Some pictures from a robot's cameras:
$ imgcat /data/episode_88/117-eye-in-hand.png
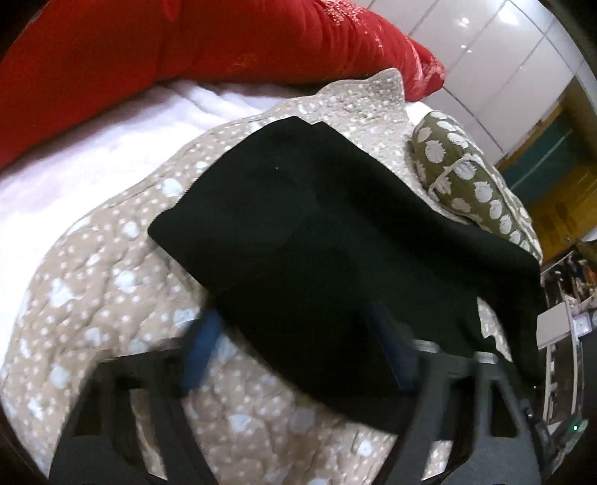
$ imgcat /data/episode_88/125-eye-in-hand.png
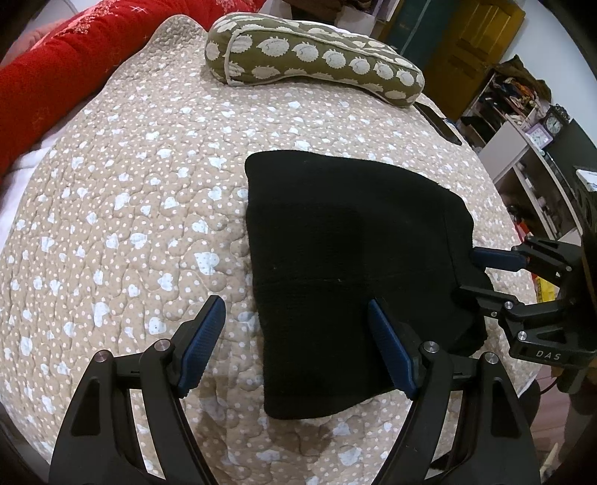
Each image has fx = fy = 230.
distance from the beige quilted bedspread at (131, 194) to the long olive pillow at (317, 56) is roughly 314 millimeters
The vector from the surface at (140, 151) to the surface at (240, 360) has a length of 210 millimeters.
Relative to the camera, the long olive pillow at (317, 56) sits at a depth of 260 millimeters.
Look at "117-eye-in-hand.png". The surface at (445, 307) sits 173 millimeters from the camera.
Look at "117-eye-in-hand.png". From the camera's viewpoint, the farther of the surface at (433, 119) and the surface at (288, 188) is the surface at (433, 119).
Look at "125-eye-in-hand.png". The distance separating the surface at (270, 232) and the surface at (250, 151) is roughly 123 millimeters.
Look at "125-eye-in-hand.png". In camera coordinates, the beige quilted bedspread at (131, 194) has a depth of 157 millimeters.
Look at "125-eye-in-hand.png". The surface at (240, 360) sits 123 millimeters from the camera.
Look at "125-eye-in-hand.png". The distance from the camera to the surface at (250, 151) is 209 millimeters.
